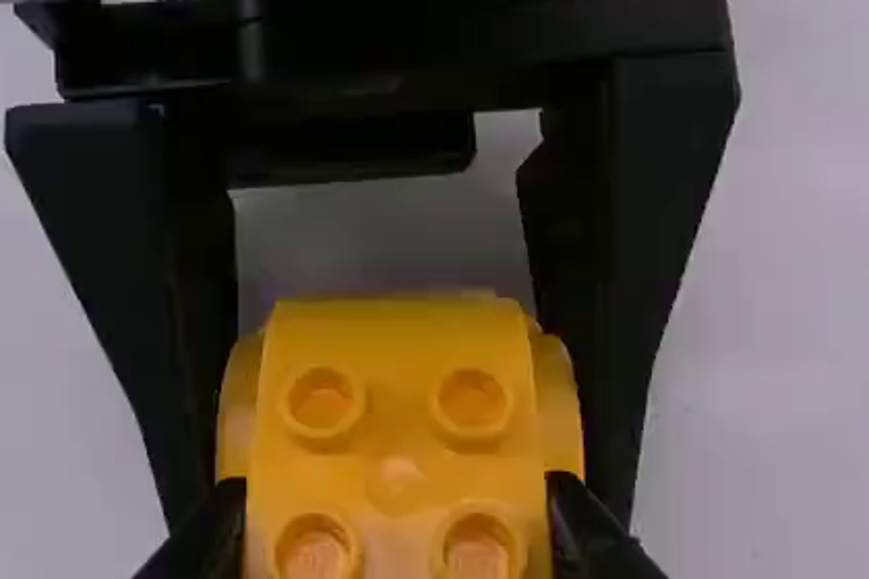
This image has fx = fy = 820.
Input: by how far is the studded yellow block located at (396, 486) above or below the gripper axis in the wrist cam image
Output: 0.6 cm up
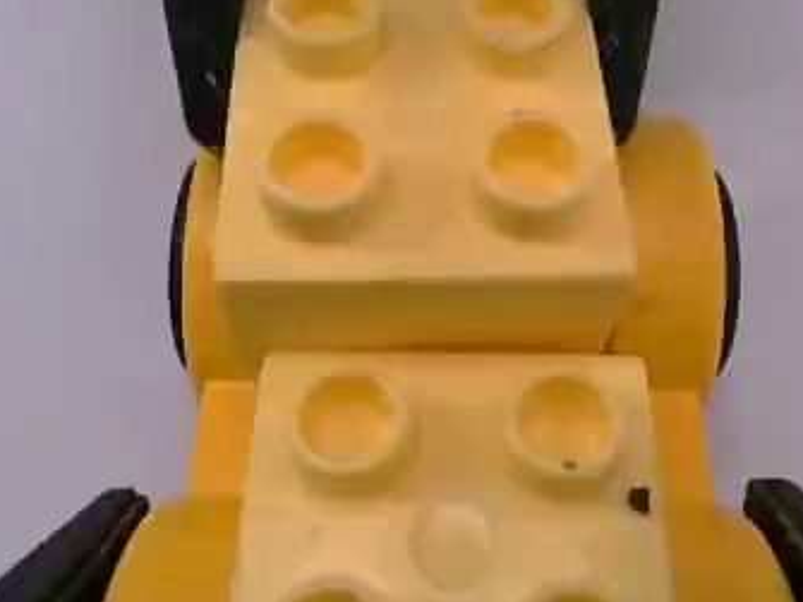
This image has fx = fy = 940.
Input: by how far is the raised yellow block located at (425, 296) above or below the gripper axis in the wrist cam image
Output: 3.3 cm up
